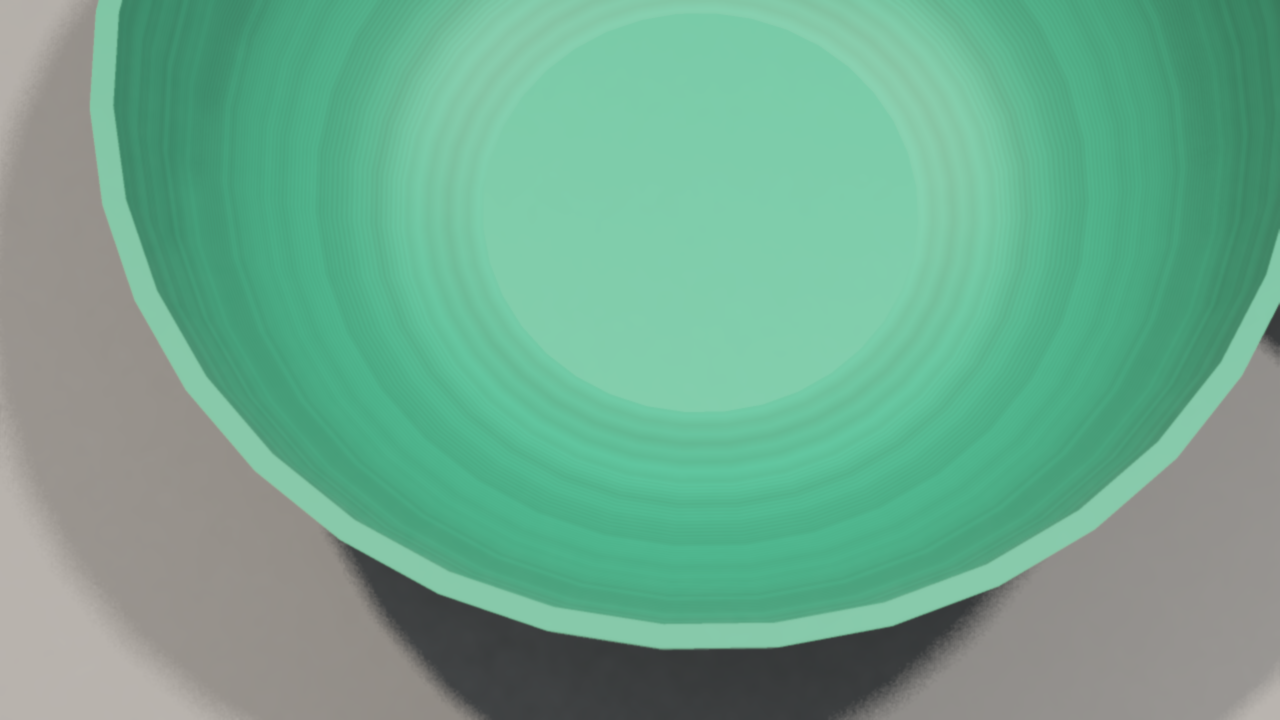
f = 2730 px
point x=604, y=426 distance to camera: 0.387 m
point x=757, y=283 distance from viewpoint: 0.395 m
camera range to point x=1277, y=328: 0.397 m
